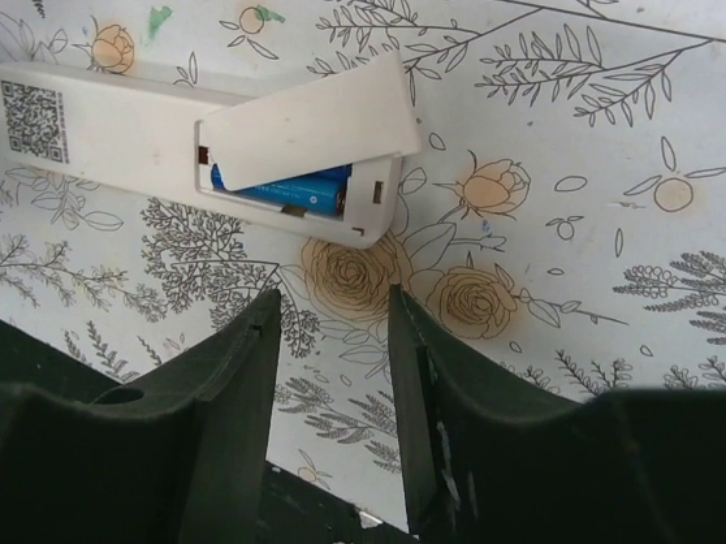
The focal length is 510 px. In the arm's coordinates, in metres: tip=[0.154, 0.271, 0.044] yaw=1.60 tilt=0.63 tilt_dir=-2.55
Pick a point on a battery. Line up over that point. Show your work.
Battery: pixel (314, 193)
Where the gripper would land: (367, 264)
Error right in the picture ≈ -0.009 m
Error up in the picture ≈ 0.030 m
Picture right, in the arm's axes = (cos(yaw), sin(yaw)) = (cos(1.60), sin(1.60)) = (-0.029, 1.000)
Picture up, in the arm's axes = (-sin(yaw), cos(yaw)) = (-1.000, -0.029)
Move = error right · picture right + error up · picture up = -0.009 · (-0.029, 1.000) + 0.030 · (-1.000, -0.029) = (-0.030, -0.010) m
New position = tip + move = (0.154, 0.271) + (-0.030, -0.010) = (0.124, 0.261) m
Distance to move = √((-0.030)² + (-0.010)²) = 0.032 m
Lined up to begin with (within 0.02 m)? 0.032 ≥ 0.02, so no
